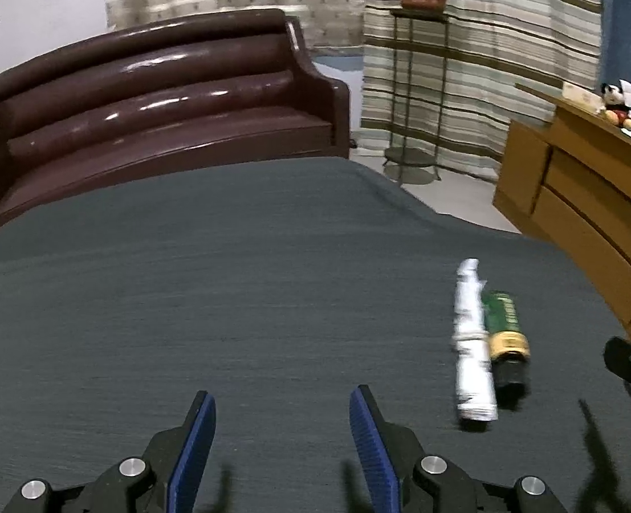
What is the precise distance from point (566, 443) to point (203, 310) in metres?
0.234

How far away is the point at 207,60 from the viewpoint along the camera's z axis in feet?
5.451

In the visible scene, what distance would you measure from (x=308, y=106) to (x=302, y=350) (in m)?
1.761

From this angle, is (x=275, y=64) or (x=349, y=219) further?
(x=275, y=64)

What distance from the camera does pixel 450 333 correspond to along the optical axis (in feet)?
0.655

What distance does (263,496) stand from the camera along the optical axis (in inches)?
4.76

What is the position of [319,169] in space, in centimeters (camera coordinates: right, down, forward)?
(0.6, -11.5, 44.9)

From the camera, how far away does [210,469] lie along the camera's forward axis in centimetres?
13.0

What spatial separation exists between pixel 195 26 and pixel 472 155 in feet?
5.567

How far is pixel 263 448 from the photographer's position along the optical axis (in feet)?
0.457

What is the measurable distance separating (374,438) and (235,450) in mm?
85

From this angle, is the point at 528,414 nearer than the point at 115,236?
Yes

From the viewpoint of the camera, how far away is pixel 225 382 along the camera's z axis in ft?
0.557

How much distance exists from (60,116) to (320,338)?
2.010m

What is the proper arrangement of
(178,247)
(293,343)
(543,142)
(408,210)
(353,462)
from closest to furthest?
(353,462) → (293,343) → (178,247) → (408,210) → (543,142)

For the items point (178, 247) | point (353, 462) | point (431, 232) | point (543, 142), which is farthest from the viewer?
point (543, 142)

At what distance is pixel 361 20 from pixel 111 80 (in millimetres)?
1444

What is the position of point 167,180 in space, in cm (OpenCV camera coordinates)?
(-19.0, -10.5, 42.4)

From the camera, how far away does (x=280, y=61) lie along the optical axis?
1816mm

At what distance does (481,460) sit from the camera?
0.432 ft

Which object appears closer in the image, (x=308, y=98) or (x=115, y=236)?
(x=115, y=236)

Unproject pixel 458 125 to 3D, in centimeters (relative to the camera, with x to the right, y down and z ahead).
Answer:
(81.2, -76.7, 179.2)

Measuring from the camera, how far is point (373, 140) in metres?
2.090
